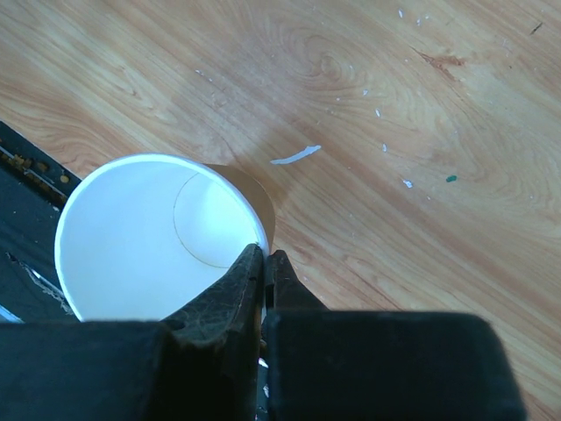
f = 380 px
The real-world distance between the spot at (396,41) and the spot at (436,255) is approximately 0.13 m.
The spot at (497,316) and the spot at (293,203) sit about 0.15 m from each other.
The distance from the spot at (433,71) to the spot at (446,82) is 0.01 m.
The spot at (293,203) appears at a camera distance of 0.25 m.
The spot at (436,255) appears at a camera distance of 0.24 m.
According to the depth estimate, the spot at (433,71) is 0.21 m from the camera.
